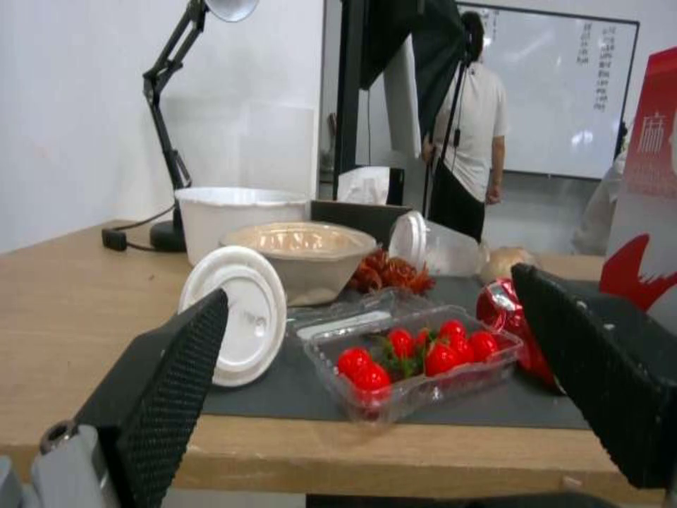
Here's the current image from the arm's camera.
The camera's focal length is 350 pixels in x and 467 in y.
Which one is less deep in the scene, the point at <198, 219> or the point at <553, 209>?
Answer: The point at <198, 219>
Which one is less deep in the scene, the point at <109, 53> or the point at <106, 252>?
Answer: The point at <106, 252>
Which one is less deep in the scene, the point at <478, 44> or the point at <313, 123>?
Answer: The point at <313, 123>
How far into the scene is the point at <416, 168>, counting from the camera?
Answer: 271.0 cm
From the point at <416, 168>, how far is the point at <313, 123>?
Answer: 209.7 cm
